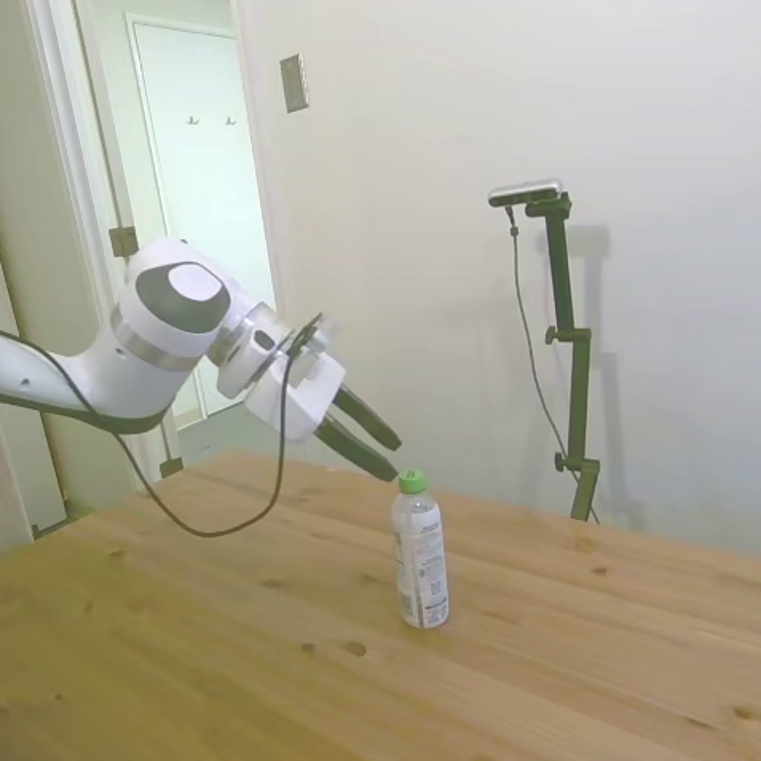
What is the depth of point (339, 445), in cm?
64.7
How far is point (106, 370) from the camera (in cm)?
59.4
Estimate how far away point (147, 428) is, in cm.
64.1
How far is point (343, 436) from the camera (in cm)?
64.3
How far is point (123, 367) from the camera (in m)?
0.59
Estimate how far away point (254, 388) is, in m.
0.61
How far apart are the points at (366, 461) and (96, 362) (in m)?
0.28
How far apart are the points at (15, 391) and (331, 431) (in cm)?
29.5
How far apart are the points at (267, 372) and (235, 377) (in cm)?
3.4
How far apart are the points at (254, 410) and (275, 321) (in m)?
0.11
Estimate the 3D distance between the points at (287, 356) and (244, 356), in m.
0.07
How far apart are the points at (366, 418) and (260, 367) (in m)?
0.17
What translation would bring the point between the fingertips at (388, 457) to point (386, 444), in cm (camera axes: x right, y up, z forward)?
0.2, 1.0, 3.9
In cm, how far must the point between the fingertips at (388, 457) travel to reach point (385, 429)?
4.4
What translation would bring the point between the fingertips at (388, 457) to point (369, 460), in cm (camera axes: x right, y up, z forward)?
-2.5, 0.3, -5.0
